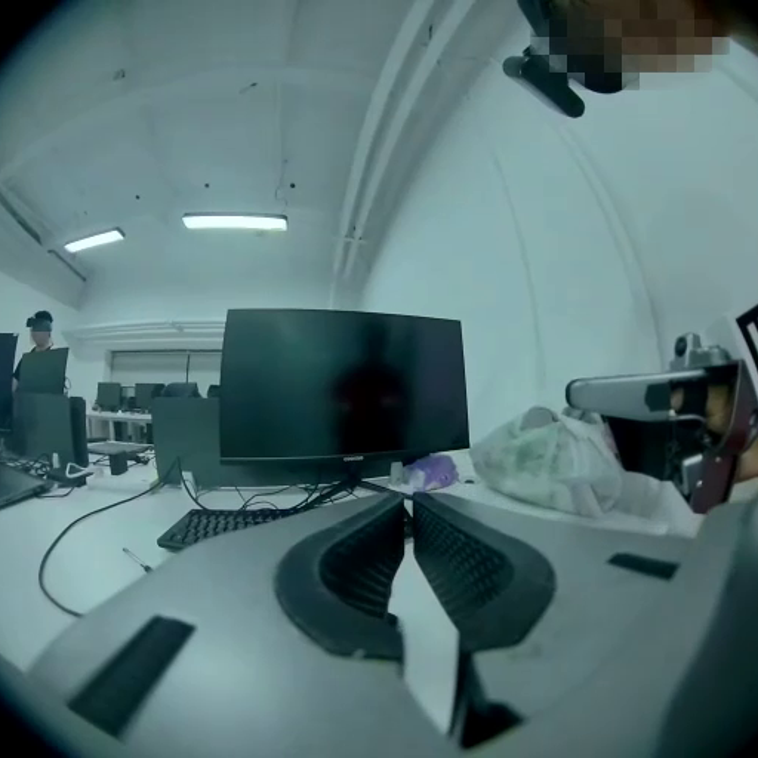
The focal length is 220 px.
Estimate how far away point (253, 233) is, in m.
2.451
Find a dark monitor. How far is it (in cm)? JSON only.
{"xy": [342, 388], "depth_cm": 50.4}
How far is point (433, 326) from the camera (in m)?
0.596
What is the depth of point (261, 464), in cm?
42.7
